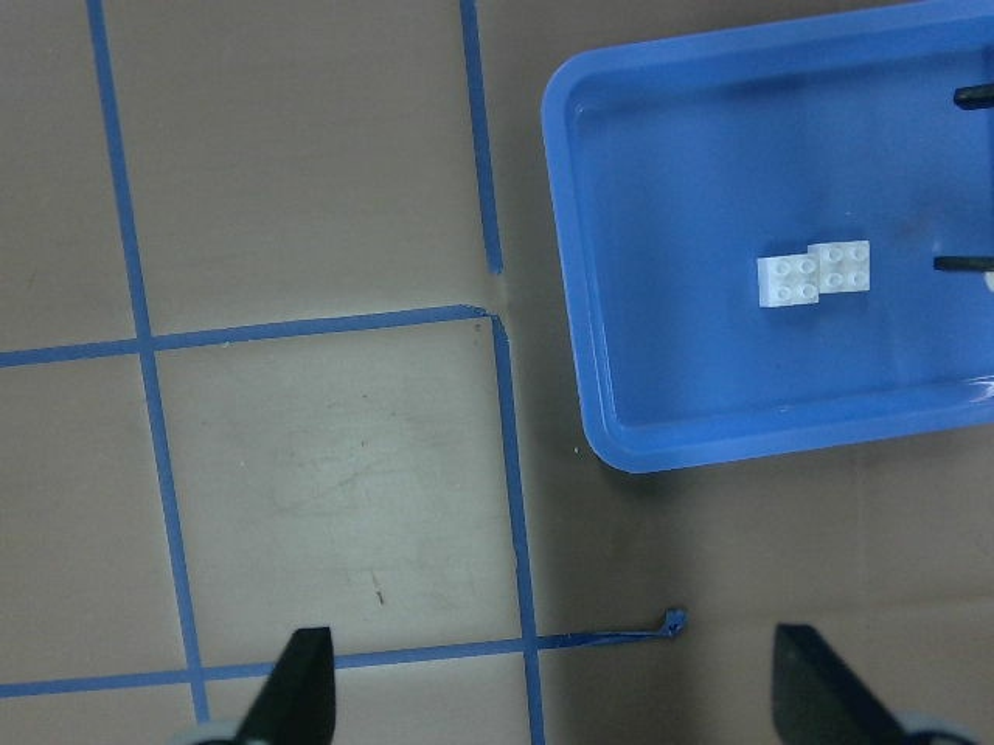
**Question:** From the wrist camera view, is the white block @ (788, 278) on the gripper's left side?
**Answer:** no

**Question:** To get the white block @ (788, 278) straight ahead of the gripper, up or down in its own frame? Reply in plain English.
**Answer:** In the tool frame, pointing straight at the white block @ (788, 278) requires the gripper to move up.

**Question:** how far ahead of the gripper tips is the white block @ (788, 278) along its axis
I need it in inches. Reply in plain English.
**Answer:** Only counting the approach direction, the white block @ (788, 278) is forward of the fingertip plane by 12.4 in.

